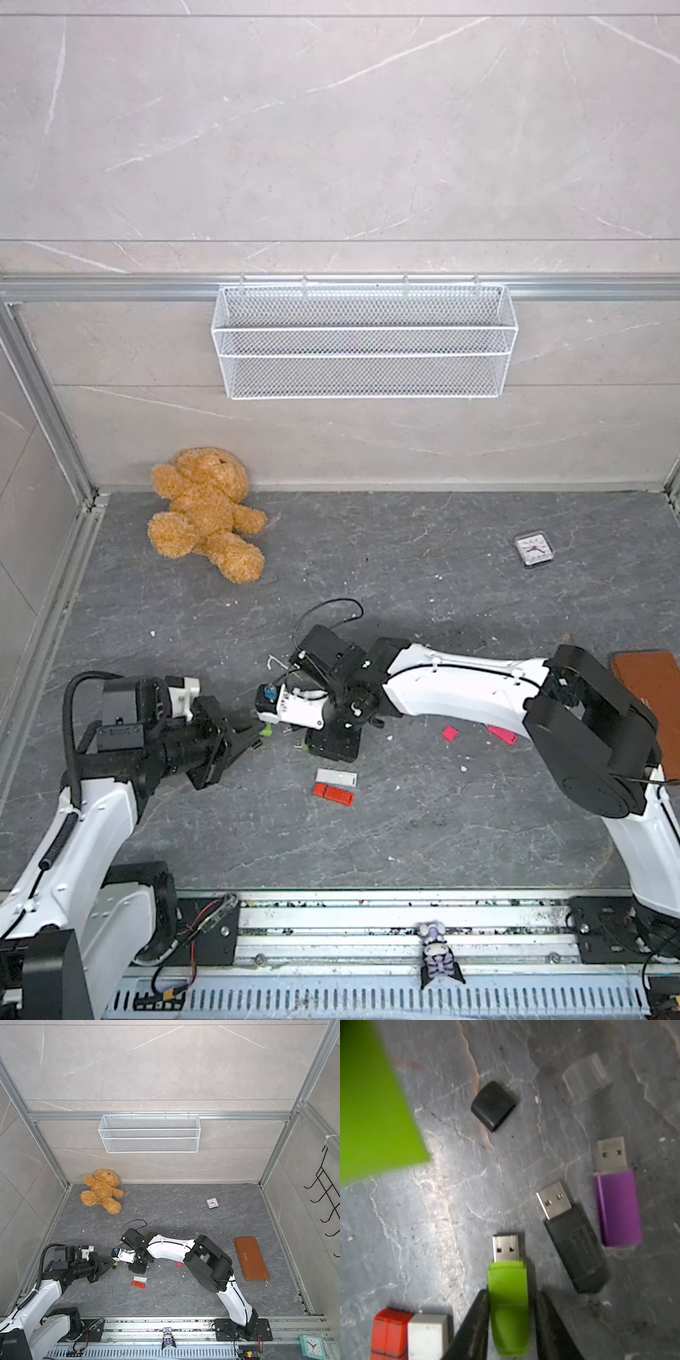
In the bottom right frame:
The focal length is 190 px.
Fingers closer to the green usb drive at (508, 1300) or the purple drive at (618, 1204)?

The green usb drive.

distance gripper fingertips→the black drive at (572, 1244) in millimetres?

Approximately 39mm.

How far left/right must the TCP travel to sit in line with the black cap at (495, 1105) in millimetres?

10mm to the left.

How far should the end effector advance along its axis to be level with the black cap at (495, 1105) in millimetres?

Approximately 29mm.

